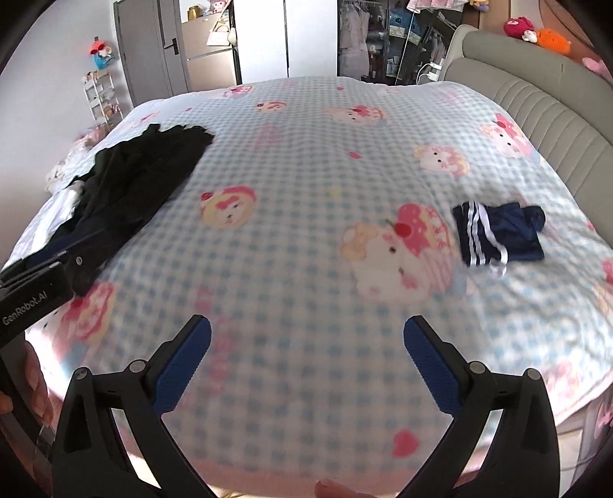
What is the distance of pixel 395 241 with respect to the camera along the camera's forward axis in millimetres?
353

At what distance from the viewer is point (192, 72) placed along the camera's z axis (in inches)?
57.41

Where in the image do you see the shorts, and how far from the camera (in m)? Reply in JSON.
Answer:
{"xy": [498, 233], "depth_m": 0.313}

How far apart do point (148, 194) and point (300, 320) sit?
383 mm

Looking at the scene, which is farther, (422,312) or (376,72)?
(376,72)

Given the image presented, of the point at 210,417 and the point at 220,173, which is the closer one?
the point at 210,417

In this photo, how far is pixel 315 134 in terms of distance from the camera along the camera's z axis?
0.584 m

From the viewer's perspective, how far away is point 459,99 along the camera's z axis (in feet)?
1.897

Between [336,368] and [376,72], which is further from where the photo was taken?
[376,72]

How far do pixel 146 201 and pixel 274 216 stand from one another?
0.266m

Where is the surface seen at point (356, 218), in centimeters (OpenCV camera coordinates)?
(8.5, -5.0, 38.3)

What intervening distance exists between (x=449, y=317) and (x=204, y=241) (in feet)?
1.244

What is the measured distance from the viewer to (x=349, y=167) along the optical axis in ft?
1.566

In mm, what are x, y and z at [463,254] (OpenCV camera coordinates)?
(256, 9, 320)

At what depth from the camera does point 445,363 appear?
0.064 meters

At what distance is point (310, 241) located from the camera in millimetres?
352

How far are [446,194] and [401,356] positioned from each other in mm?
352

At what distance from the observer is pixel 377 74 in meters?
1.467
